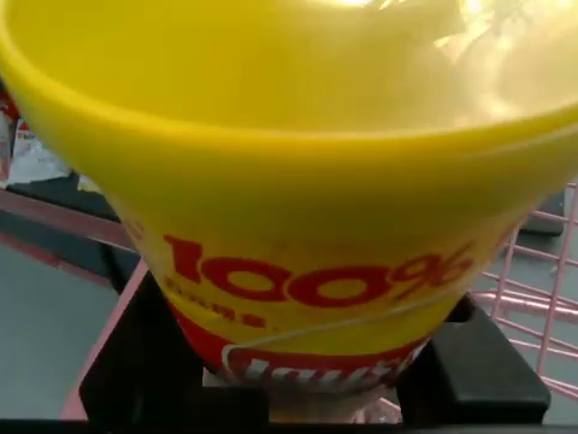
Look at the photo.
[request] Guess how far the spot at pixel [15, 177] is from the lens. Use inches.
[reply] 22.1
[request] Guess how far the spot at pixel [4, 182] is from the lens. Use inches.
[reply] 22.5
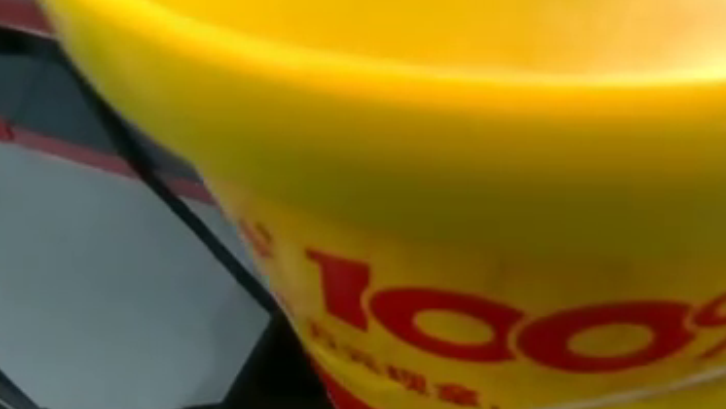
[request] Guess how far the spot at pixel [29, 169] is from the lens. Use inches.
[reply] 49.1
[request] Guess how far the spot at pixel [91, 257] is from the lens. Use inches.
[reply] 46.4
